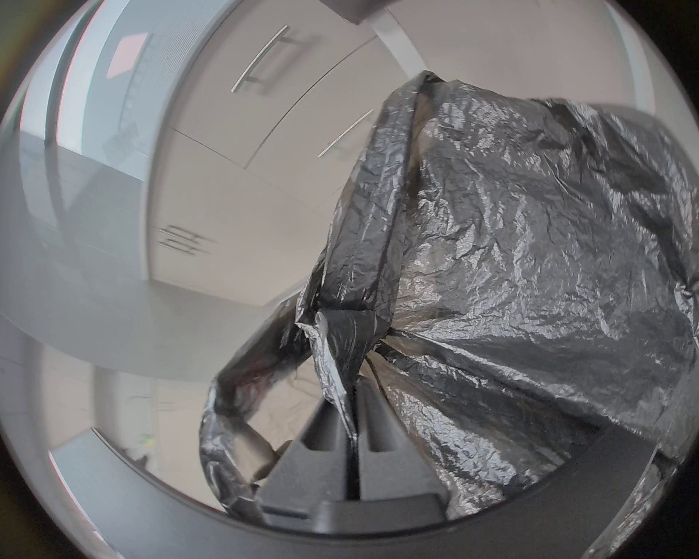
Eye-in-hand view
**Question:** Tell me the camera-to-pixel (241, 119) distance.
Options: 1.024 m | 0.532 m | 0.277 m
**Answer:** 0.277 m

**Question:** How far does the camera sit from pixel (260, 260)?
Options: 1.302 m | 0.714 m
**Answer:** 0.714 m

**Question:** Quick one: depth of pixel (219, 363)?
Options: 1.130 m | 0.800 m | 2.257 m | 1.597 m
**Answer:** 0.800 m

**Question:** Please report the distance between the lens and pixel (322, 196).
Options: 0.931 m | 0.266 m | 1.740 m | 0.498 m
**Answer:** 0.498 m

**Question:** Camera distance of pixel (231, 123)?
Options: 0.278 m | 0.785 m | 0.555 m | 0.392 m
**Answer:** 0.278 m

